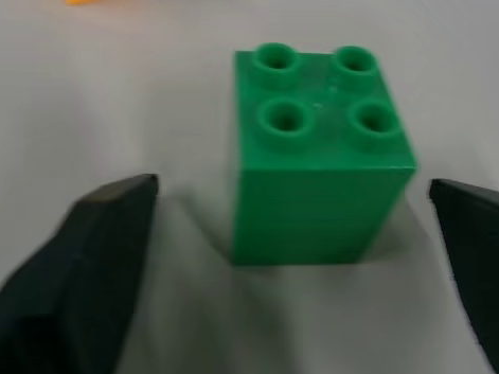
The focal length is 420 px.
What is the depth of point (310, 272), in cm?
9.7
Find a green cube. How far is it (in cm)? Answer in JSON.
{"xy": [318, 145], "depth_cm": 7.9}
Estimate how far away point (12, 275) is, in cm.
6.3
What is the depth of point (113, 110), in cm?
12.1
